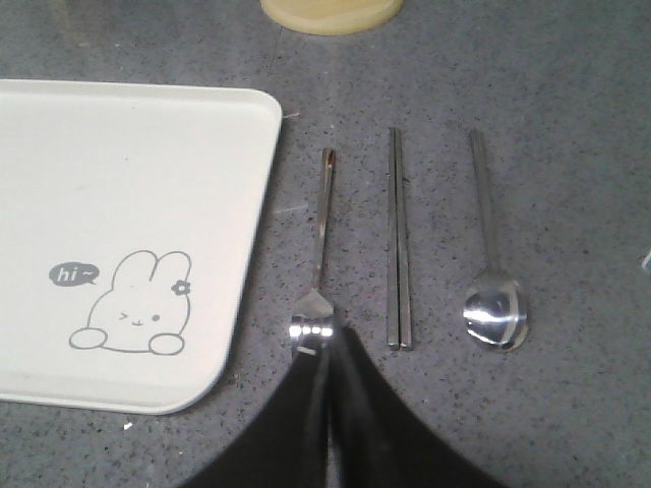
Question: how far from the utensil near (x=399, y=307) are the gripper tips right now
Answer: 18.9 centimetres.

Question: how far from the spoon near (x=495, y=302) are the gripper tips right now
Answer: 20.9 centimetres.

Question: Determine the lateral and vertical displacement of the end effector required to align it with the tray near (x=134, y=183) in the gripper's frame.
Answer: 14.2 centimetres left and 2.5 centimetres down.

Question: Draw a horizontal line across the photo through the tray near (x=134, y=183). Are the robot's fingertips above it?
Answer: No.

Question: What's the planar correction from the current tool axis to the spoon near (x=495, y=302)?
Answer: 9.9 centimetres right and 7.3 centimetres down.

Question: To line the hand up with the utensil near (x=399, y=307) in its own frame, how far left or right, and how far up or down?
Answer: 4.2 centimetres right and 7.6 centimetres down.

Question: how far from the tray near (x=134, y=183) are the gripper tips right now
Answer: 29.5 centimetres.

